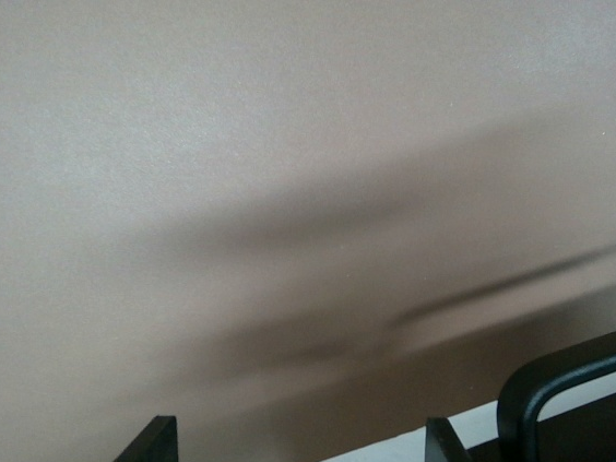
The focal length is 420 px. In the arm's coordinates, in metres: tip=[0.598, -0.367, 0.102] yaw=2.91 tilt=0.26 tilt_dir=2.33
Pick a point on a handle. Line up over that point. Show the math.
Handle: pixel (587, 360)
Going straight down, the gripper lands at: (276, 331)
Offset right in the picture ≈ 0.092 m
Offset up in the picture ≈ 0.033 m (measured parallel to the ground, though from here the point appears below the landing spot)
Picture right, in the arm's axes = (cos(yaw), sin(yaw)) = (cos(2.91), sin(2.91)) = (-0.973, 0.230)
Picture up, in the arm's axes = (-sin(yaw), cos(yaw)) = (-0.230, -0.973)
Move = offset right * picture right + offset up * picture up = 0.092 * (-0.973, 0.230) + 0.033 * (-0.230, -0.973) = (-0.097, -0.011) m
Goal = tip + move = (0.598, -0.367) + (-0.097, -0.011) = (0.501, -0.378) m
Length of the move = sqrt((-0.097)^2 + (-0.011)^2) = 0.098 m
Lined up before the move (within 0.02 m)? 0.098 >= 0.02, so no
